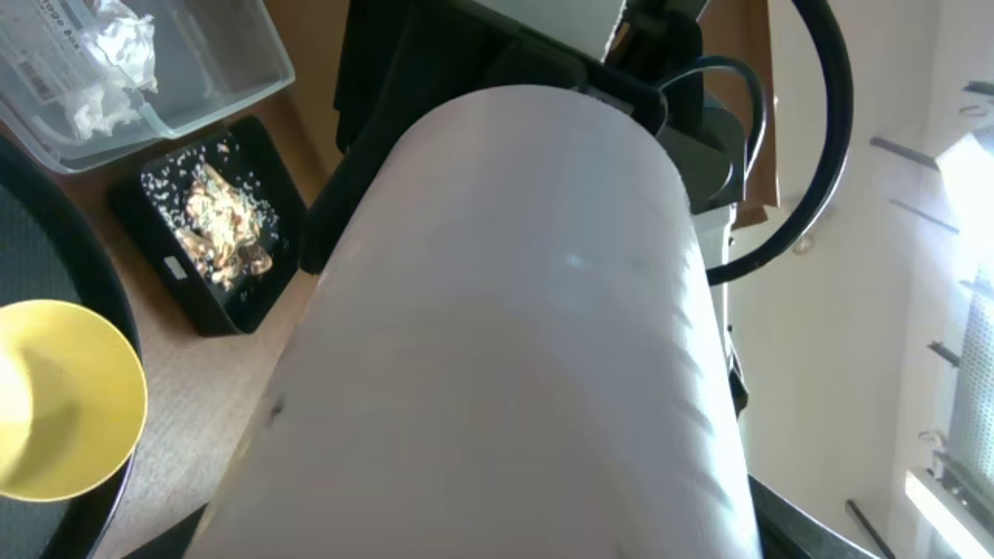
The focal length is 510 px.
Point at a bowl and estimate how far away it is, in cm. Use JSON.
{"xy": [73, 395], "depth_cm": 34.7}
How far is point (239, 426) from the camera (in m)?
0.52
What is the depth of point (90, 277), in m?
0.39
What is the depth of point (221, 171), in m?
0.59
